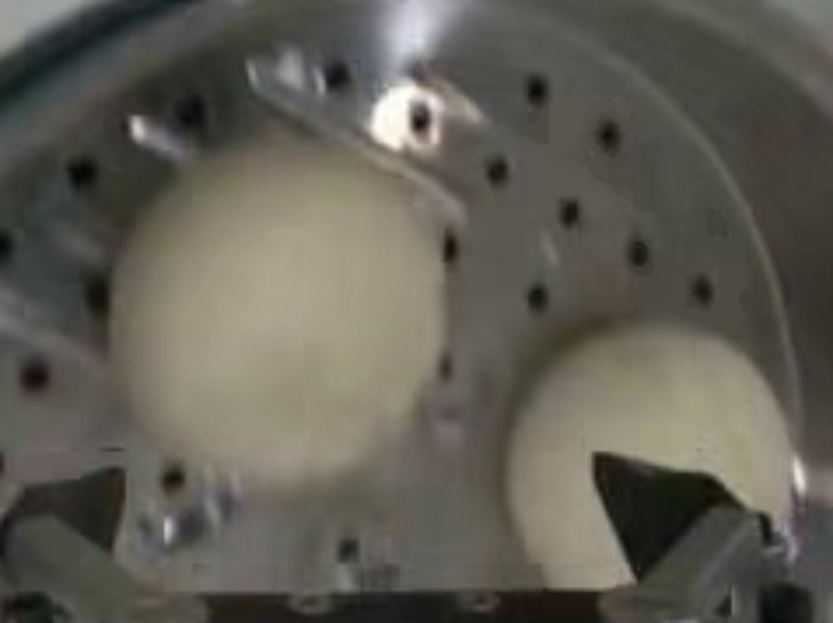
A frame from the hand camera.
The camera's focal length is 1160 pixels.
Any idea how wide the smooth round bun seen at (278, 292) is (inches)? Format: JSON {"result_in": 2.8}
Tell me the distance from the viewpoint to the smooth round bun seen at (278, 292). [inches] Format: JSON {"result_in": 9.3}
